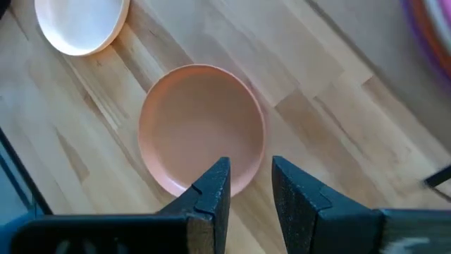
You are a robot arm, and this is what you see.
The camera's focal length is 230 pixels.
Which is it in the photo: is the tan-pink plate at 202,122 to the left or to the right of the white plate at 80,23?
Right
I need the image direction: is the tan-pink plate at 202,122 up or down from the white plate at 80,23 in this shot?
Down
